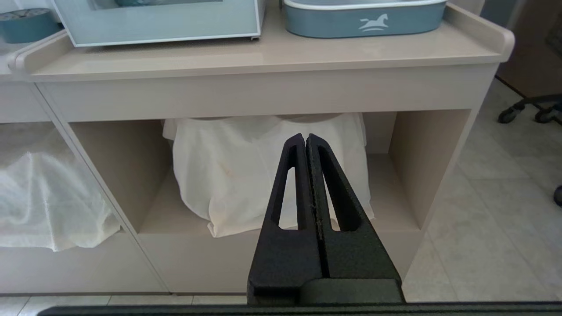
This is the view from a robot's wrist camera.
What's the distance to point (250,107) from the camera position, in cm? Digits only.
54.5

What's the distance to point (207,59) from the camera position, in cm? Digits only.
51.9

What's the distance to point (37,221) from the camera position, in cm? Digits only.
83.2

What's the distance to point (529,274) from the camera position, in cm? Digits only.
107.9

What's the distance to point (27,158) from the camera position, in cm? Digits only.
79.3

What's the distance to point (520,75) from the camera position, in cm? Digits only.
186.5

